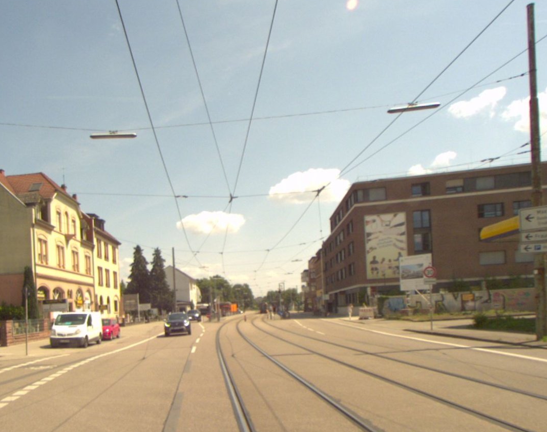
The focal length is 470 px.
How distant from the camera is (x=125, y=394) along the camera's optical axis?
341 inches

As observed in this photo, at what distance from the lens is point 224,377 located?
11.0m

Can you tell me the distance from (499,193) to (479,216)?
11.2ft

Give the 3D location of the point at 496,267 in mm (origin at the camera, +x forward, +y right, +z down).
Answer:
(63275, 26162, 6980)

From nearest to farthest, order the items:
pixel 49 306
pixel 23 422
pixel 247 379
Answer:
pixel 23 422, pixel 247 379, pixel 49 306

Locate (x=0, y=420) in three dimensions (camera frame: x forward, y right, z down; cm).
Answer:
(640, -441, 322)

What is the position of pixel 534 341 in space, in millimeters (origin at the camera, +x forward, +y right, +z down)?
(17589, 8739, 4480)

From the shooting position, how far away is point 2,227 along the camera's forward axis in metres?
34.3

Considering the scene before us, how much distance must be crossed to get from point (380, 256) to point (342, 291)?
1301 centimetres

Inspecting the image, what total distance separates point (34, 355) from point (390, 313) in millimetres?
35691

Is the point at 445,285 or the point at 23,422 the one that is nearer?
the point at 23,422

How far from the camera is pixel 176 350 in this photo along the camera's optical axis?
1900 centimetres

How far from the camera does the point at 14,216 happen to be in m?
34.5

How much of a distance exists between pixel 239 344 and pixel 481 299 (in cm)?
2613

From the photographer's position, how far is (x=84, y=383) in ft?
33.3

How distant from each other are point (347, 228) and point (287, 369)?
61231 mm

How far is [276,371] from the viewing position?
12120 mm

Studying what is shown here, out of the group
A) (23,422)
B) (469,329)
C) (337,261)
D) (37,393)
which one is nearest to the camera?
(23,422)

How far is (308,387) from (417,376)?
265 centimetres

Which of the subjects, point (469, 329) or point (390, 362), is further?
point (469, 329)

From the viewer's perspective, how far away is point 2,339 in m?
24.6

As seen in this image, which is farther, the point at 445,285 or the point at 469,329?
the point at 445,285

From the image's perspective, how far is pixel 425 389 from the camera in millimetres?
9205
